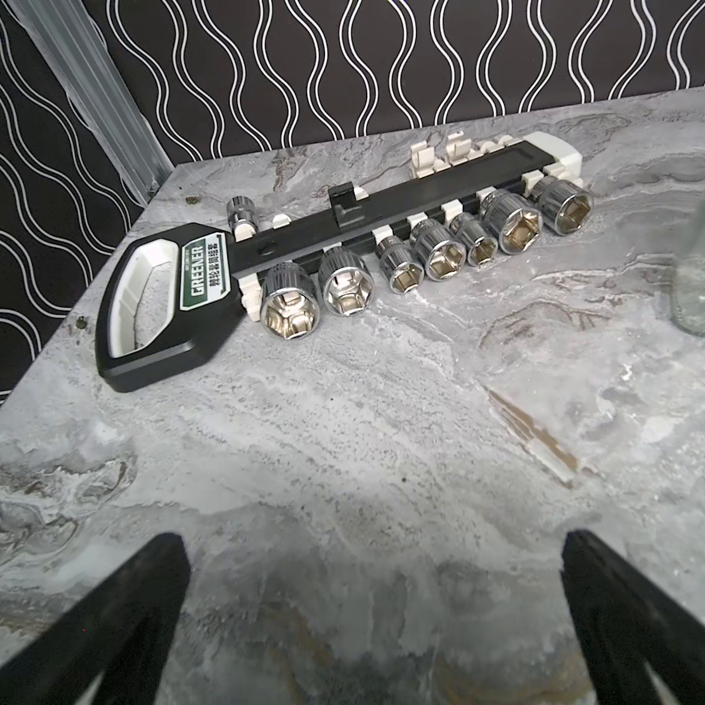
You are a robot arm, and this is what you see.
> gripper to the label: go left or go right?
left
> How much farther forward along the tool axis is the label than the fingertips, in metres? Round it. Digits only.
0.16
